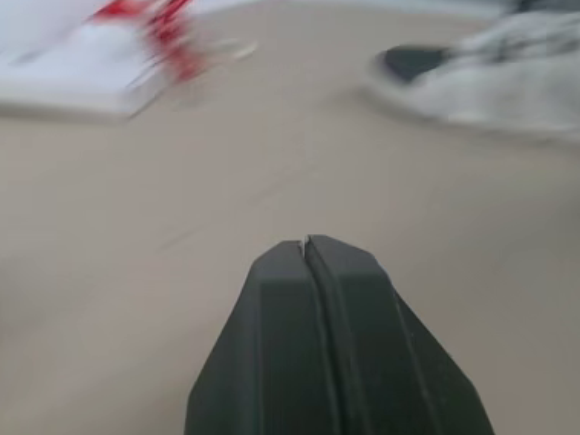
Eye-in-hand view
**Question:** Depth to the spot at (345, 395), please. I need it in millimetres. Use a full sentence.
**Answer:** In camera coordinates, the spot at (345, 395) has a depth of 60 mm.

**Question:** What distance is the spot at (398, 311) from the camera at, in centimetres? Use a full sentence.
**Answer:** Seen from the camera, the spot at (398, 311) lies at a depth of 7.1 cm.

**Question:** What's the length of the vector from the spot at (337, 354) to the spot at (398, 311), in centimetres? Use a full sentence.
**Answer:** The straight-line distance between the spot at (337, 354) and the spot at (398, 311) is 1.1 cm.

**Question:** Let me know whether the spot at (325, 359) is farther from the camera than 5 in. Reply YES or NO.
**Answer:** NO

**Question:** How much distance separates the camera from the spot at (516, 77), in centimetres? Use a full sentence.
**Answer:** Relative to the camera, the spot at (516, 77) sits at a depth of 36.7 cm.

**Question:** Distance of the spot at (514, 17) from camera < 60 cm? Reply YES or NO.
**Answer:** YES

